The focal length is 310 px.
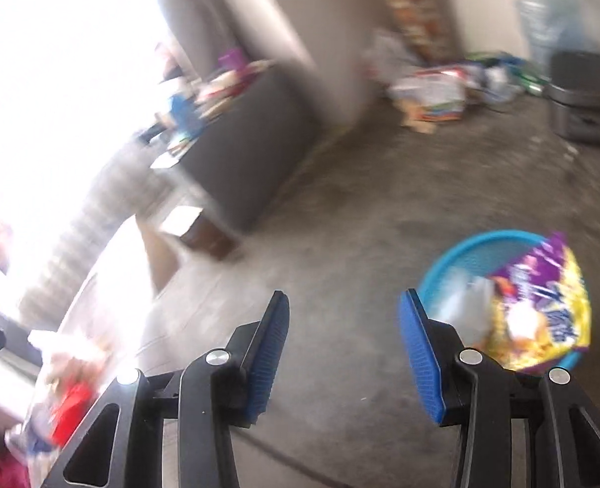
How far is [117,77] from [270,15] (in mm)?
1546

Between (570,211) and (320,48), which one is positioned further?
(320,48)

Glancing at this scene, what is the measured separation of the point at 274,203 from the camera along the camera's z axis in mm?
1221

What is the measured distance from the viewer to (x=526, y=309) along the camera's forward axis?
1.051 ft

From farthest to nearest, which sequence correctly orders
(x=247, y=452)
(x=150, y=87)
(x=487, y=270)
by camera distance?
(x=150, y=87)
(x=247, y=452)
(x=487, y=270)

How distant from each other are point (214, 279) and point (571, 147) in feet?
4.190

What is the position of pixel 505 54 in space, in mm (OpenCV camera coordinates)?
(853, -810, 897)

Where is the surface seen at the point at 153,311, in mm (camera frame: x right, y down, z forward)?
(-172, 79, 323)

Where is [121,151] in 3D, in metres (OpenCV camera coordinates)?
(-1.409, -0.673, 2.000)

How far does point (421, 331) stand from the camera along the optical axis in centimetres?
8.7

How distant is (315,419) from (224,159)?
895 millimetres

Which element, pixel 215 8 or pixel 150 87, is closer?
pixel 215 8

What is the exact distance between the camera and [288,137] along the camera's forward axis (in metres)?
1.231

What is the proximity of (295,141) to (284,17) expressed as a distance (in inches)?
20.99

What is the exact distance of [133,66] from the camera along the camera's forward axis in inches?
70.28

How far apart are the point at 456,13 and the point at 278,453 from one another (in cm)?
169.8

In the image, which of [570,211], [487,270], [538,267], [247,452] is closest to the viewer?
[538,267]

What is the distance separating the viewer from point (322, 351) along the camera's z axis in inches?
27.75

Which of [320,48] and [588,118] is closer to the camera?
[588,118]

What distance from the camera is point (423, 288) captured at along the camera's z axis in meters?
0.421

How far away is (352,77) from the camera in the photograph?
3.815 ft

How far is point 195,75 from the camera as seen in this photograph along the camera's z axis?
118.6cm

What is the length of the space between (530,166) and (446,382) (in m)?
0.831
